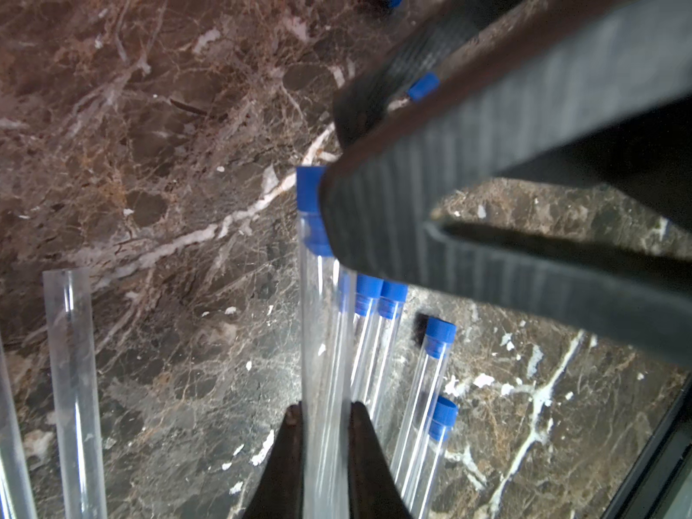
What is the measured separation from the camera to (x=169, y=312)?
0.135 metres

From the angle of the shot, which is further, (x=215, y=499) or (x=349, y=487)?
(x=215, y=499)

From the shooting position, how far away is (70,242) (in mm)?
120

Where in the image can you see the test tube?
(318, 323)

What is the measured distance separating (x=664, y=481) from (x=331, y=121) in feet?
1.216

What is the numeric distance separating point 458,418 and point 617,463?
0.156m

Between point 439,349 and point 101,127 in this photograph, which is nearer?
point 101,127

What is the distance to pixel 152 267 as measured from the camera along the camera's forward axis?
13.1 cm

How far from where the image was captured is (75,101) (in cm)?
11.7

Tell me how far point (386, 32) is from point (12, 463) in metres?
0.270

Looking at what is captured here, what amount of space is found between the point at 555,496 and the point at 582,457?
34 millimetres

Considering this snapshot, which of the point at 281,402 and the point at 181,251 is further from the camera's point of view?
the point at 281,402

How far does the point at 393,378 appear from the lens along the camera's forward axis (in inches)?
7.07

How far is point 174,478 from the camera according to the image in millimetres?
140

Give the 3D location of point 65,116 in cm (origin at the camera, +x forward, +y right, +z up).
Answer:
(11.6, -12.4, 6.0)

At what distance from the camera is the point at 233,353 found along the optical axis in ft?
0.481

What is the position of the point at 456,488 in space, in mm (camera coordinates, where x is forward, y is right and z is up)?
(199, 70, -139)

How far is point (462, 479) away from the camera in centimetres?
20.0
